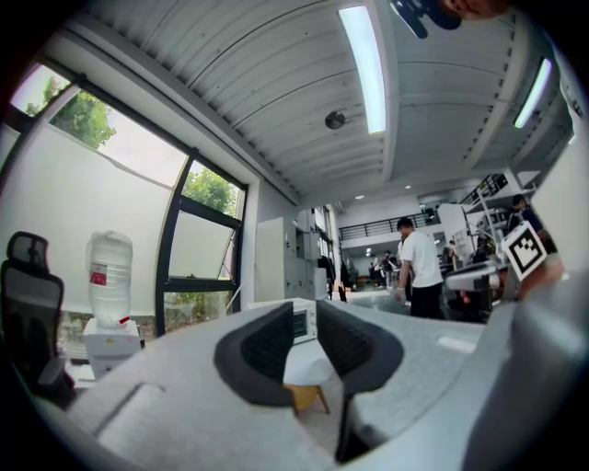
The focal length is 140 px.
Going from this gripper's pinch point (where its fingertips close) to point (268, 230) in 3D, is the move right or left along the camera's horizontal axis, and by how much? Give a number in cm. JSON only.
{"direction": "left", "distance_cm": 40.8}

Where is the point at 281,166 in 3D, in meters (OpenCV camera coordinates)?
(-0.340, -1.100, 2.118)

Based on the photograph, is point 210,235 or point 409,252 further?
point 210,235

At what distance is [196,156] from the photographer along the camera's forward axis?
127.5 centimetres

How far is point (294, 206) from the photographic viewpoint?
9.679 feet

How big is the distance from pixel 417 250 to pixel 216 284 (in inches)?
88.30

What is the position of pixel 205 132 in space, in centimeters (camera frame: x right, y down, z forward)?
(-102.4, -108.3, 110.9)

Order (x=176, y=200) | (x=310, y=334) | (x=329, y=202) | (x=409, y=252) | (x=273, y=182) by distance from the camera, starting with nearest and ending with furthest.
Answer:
(x=310, y=334) < (x=176, y=200) < (x=409, y=252) < (x=273, y=182) < (x=329, y=202)

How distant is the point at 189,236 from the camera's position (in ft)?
4.16

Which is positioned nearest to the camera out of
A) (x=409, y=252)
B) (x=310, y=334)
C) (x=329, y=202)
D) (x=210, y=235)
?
(x=310, y=334)

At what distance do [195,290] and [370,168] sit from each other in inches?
119.09

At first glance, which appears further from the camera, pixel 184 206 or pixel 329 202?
pixel 329 202

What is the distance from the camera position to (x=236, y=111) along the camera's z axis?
1.17 meters

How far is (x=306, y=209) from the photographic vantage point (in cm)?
295.5

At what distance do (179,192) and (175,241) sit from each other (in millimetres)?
491

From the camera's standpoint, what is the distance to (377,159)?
1.97 metres

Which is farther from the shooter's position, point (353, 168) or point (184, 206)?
point (353, 168)

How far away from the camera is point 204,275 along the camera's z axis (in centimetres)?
141.5

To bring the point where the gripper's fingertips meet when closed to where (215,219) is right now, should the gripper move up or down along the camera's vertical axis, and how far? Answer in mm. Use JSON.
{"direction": "up", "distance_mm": 235}

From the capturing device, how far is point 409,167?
6.650 feet

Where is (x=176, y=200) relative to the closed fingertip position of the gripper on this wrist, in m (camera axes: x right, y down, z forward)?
(-1.213, -0.385, 0.938)

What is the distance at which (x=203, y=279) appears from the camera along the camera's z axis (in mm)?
1232

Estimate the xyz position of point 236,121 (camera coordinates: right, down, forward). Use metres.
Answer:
(-0.781, -1.336, 1.290)

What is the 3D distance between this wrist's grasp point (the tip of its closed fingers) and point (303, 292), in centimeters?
176.0

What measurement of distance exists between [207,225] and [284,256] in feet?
3.29

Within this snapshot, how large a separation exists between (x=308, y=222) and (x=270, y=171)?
1.83 meters

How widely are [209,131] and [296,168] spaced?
139.1 cm
